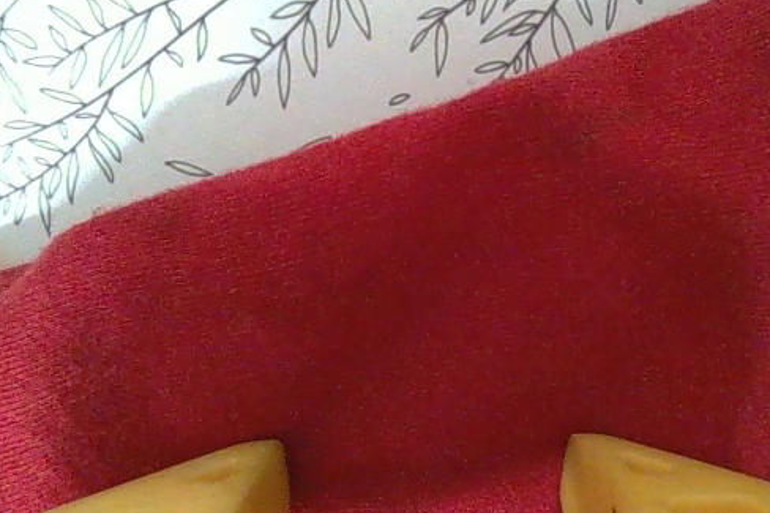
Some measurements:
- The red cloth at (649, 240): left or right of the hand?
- Right.
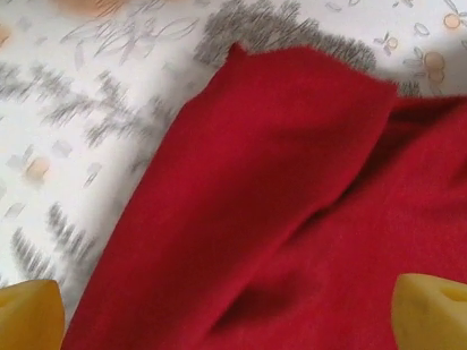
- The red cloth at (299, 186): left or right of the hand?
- Right.
